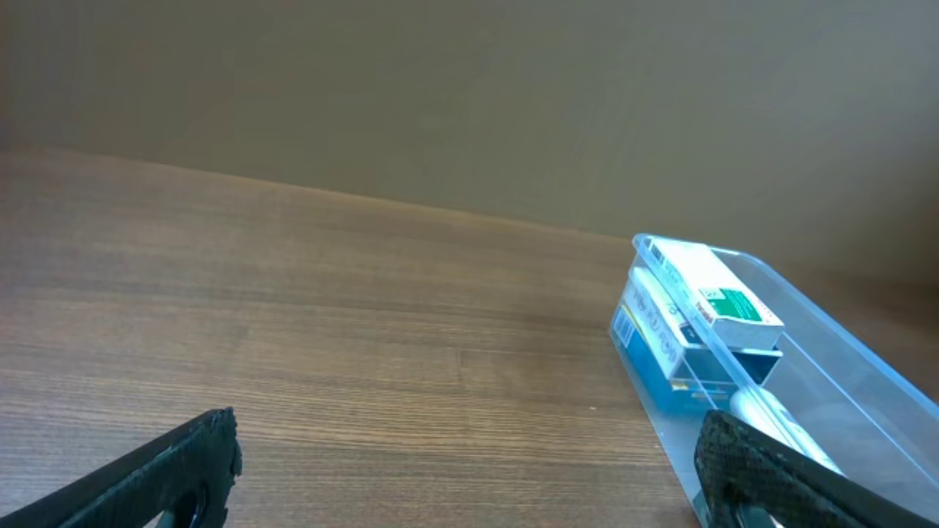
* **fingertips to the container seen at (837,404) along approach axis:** 19 centimeters
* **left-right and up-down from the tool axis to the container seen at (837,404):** right: 26 centimeters, then down: 17 centimeters
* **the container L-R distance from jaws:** right: 26 centimeters
